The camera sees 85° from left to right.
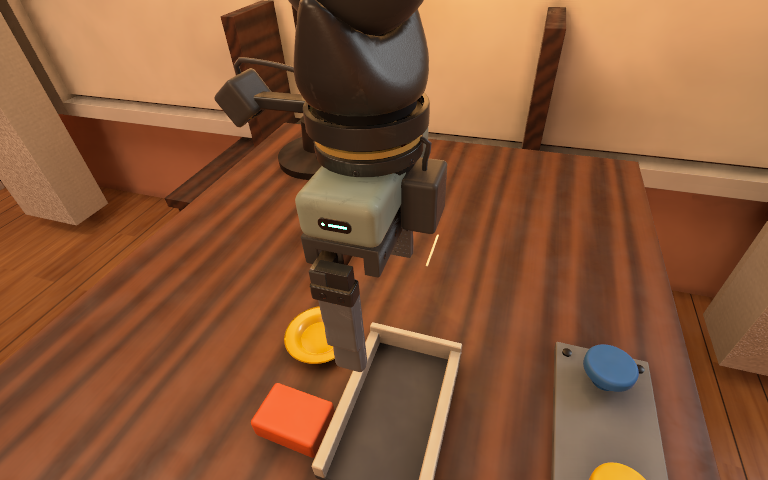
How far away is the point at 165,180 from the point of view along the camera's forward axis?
6.788 ft

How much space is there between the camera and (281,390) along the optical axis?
0.45m

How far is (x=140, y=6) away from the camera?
144.6 cm

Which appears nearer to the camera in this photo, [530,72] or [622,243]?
[622,243]

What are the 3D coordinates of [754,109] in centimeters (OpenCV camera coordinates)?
(95.2, -33.5, 106.9)

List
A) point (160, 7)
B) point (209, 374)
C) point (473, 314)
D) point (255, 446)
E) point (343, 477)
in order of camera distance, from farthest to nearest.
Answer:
point (160, 7)
point (473, 314)
point (209, 374)
point (255, 446)
point (343, 477)

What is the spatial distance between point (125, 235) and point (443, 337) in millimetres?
1903

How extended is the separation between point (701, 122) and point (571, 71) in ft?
1.22

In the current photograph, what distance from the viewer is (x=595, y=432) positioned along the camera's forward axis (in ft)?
1.36

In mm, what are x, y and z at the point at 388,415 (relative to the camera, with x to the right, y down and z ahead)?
(5, 186, 440)

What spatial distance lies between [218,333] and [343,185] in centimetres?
40.6

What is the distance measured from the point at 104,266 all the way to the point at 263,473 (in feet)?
5.69

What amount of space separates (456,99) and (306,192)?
118.8 cm

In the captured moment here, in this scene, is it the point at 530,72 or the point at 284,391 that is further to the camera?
the point at 530,72

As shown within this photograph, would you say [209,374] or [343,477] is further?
[209,374]

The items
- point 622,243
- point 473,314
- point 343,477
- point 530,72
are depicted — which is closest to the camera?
point 343,477

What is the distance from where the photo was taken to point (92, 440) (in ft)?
1.45

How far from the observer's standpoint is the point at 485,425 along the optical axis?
1.431 feet

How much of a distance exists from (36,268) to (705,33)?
2.47 meters

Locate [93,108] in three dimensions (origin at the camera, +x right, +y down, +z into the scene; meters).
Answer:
(-1.235, -0.559, 1.769)

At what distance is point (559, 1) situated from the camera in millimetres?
1057

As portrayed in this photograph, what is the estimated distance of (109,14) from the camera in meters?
1.51

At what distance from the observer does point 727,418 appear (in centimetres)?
117.0
